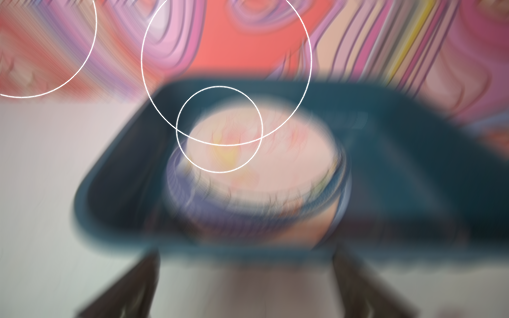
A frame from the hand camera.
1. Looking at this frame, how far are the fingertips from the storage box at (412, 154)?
Roughly 265 millimeters.
